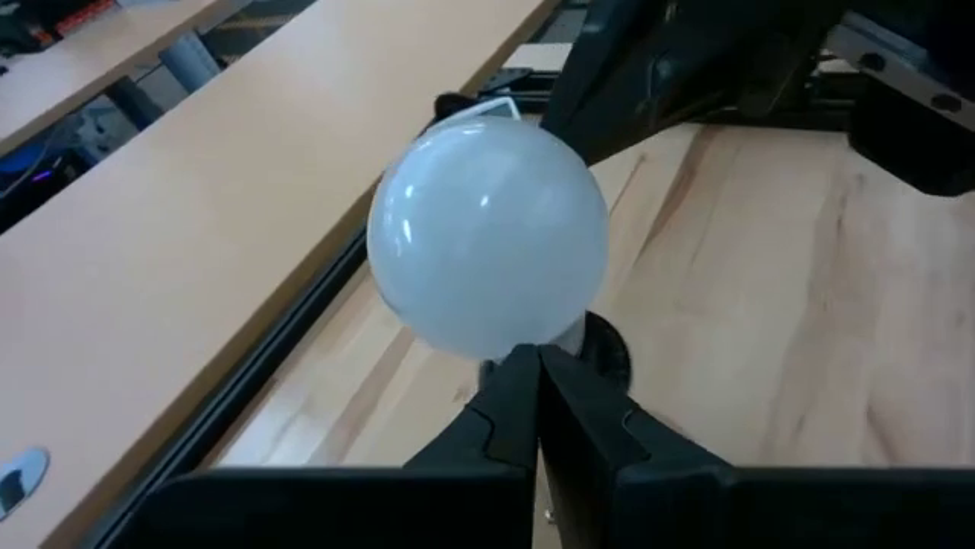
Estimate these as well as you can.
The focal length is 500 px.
**Question:** Confirm or deny: the bulb is wider than 1 inch.
**Answer:** yes

**Question:** What's the z-distance of the bulb from the camera (inches)? Leave out the unit.
**Answer:** 4.6

